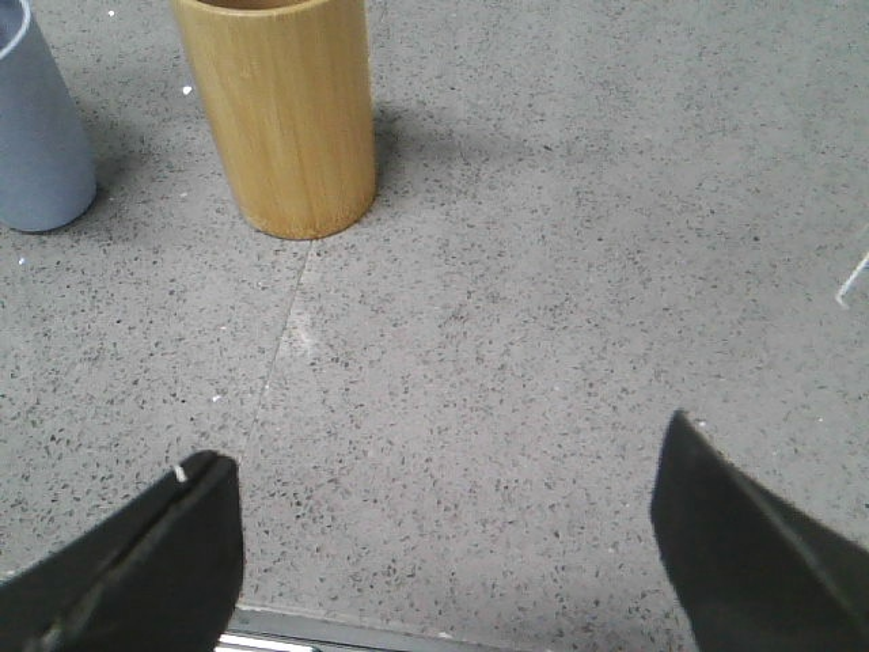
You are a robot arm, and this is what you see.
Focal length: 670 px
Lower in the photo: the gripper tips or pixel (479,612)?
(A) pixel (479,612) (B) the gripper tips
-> A
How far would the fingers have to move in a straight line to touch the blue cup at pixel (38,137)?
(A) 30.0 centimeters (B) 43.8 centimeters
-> A
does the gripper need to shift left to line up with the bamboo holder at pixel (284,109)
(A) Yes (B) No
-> A
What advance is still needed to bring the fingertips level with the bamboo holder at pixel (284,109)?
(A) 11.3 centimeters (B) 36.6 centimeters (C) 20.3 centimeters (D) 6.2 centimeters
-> C
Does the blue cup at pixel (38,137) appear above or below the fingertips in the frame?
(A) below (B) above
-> B
